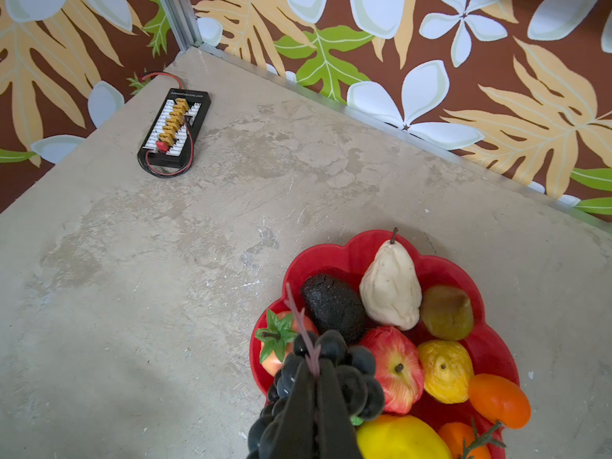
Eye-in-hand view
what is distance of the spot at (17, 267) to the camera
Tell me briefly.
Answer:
In camera coordinates, the spot at (17, 267) has a depth of 35.3 centimetres.
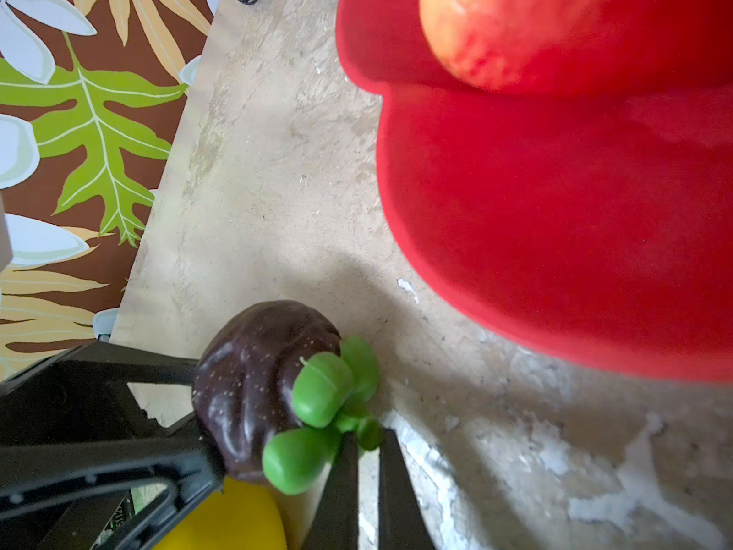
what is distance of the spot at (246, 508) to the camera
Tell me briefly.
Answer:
In camera coordinates, the spot at (246, 508) has a depth of 12.7 centimetres.
